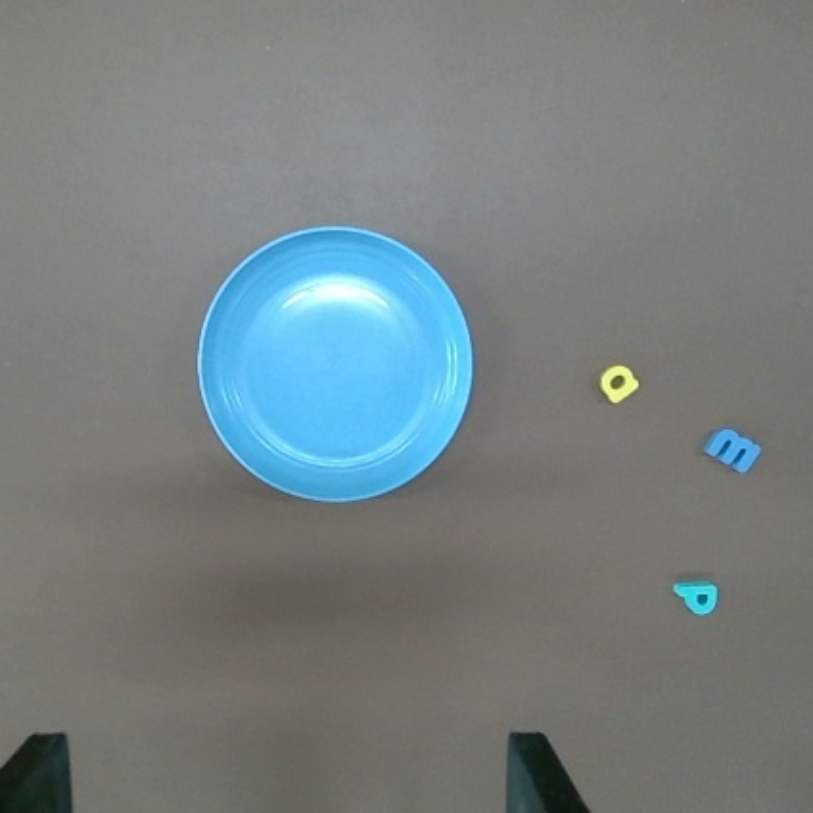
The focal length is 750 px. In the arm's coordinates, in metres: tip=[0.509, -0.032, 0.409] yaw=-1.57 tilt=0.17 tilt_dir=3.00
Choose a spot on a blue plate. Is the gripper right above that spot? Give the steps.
Blue plate: at (334, 344)
Going straight down, the gripper lands at: (336, 415)
Gap right in the image ≈ -0.001 m
Gap up in the image ≈ 0.054 m
Image right, in the arm's axes = (cos(yaw), sin(yaw)) = (cos(-1.57), sin(-1.57)) = (0.001, -1.000)
Image up, in the arm's axes = (-sin(yaw), cos(yaw)) = (1.000, 0.001)
Move = gap right × image right + gap up × image up = -0.001 × (0.001, -1.000) + 0.054 × (1.000, 0.001) = (0.054, 0.001) m
New position = tip + move = (0.509, -0.032) + (0.054, 0.001) = (0.563, -0.031) m
Length of the move = √(0.054² + 0.001²) = 0.054 m
Lined up (within 0.02 m)? 0.054 ≥ 0.02, so no
